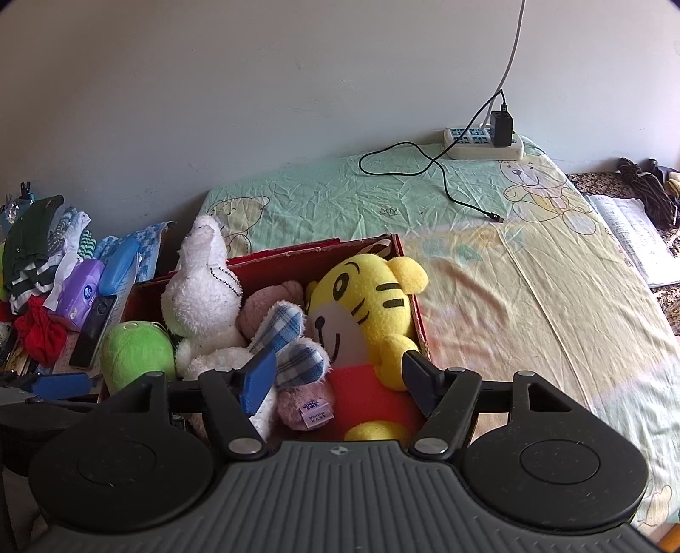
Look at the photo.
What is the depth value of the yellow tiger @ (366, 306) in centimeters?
21.8 centimeters
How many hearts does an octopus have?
Three hearts
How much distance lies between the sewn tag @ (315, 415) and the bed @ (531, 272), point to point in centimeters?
34.5 centimeters
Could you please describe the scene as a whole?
A red box of plush toys stands in front of a plain wall, next to a surface spread with a pale green and cream sheet. A power strip with a black adapter and cable rests on the sheet, and assorted household items are piled on the left. Parts of a black gripper occupy the foreground.
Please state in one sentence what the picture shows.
The picture shows a black gripper in front of a red box filled with plush toys, beside a surface covered with a pale patterned sheet.
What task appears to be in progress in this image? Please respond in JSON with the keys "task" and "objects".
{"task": "handling plush toys in a box with a gripper", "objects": ["plush toys", "red box"]}
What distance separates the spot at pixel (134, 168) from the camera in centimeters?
61.3 centimeters
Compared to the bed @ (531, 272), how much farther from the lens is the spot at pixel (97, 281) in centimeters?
13.7 centimeters
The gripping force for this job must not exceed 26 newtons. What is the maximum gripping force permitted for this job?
The maximum permitted gripping force is 26 newtons.
